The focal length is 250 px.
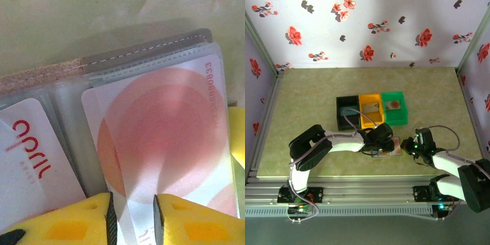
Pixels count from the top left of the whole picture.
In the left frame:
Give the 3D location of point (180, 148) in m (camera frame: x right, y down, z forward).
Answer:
(0.022, 0.010, 0.092)

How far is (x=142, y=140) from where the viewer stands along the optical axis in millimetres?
86

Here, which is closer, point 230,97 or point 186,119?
point 186,119

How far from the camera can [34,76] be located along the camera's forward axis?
0.265 feet

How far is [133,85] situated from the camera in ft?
0.264

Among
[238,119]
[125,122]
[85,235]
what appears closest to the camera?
[85,235]

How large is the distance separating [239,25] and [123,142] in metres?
0.092

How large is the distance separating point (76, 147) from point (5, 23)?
4.4 cm

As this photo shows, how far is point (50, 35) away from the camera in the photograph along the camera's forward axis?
81mm

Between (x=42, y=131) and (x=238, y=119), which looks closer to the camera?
(x=42, y=131)

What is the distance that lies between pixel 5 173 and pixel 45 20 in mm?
49

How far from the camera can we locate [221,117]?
97 millimetres

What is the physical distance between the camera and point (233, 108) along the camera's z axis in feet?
0.379

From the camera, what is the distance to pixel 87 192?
87 millimetres

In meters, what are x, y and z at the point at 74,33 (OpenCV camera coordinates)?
(-0.016, -0.031, 0.085)

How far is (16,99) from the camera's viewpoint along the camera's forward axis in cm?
7.2

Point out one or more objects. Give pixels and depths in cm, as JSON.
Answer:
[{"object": "pale credit card", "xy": [164, 145], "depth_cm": 9.0}, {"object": "flat grey-silver two-panel card holder", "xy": [146, 49], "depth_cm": 9.9}]
